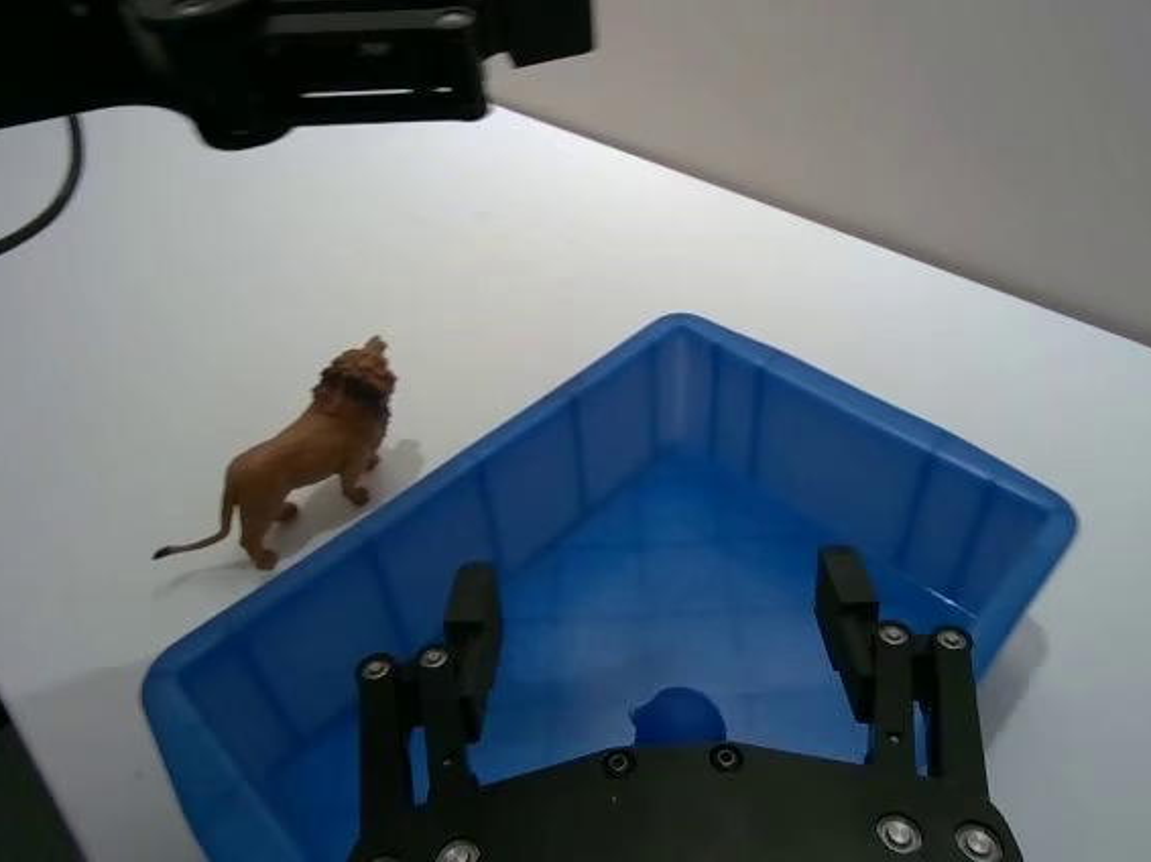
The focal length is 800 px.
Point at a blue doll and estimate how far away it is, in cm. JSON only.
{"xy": [680, 716], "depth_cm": 28.3}
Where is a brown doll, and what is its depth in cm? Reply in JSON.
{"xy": [304, 466], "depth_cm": 32.7}
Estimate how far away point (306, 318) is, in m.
0.473
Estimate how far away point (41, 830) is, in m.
0.273
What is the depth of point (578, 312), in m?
0.470
